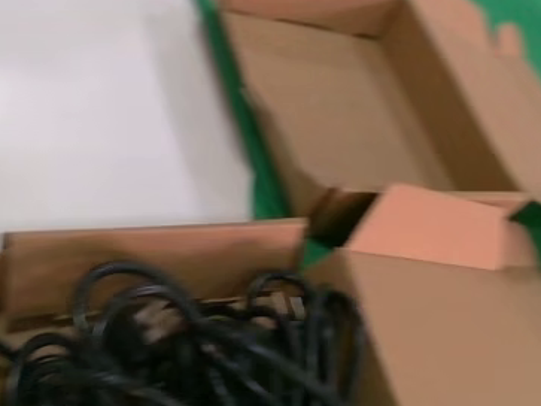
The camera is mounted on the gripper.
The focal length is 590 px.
How far is the point at (321, 223) from where the picture was taken, in millimetres?
=> 403
How far is the point at (257, 188) from where the picture was taken, in millimetres?
=> 430
How far is the point at (412, 176) from where the picture was taken, in millimetres?
=> 507
How far is the point at (370, 369) from where the picture was taken, in millimetres?
=> 337
